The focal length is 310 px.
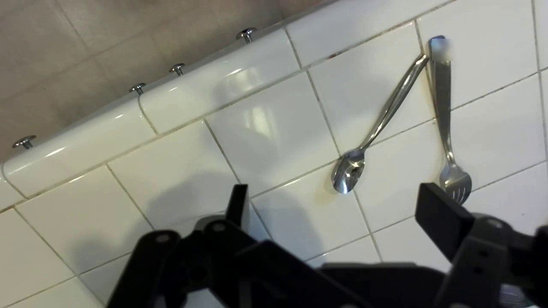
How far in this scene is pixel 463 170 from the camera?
36.2 cm

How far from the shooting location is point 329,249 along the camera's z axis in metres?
0.395

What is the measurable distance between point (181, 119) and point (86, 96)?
3.796ft

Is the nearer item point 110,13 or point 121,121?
point 121,121

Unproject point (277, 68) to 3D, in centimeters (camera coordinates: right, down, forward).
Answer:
(0.1, -8.5, 30.4)

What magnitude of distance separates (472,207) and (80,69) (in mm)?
1345

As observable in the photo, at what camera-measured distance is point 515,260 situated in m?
0.112

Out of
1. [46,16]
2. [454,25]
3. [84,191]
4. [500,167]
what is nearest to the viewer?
[454,25]

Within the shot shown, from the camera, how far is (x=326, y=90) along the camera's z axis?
0.317m

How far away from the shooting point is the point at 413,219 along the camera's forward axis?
389 millimetres

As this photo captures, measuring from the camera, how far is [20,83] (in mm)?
1203

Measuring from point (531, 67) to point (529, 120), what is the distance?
0.198ft

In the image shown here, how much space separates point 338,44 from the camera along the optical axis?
0.301m

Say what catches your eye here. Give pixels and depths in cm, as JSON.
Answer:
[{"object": "fork", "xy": [444, 116], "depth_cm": 33.5}]

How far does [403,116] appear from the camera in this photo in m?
0.336

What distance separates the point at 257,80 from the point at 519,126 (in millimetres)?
297

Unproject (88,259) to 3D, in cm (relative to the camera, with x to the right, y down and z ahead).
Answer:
(-21.9, 12.1, 36.8)

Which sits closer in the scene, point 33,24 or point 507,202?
point 507,202
